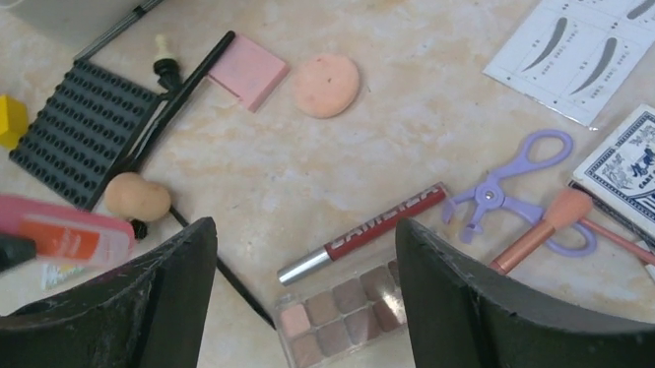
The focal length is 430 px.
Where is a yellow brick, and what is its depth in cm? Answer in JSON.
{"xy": [5, 108], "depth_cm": 43.6}
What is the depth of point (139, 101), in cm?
40.4
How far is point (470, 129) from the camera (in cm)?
30.9
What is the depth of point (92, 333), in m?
0.064
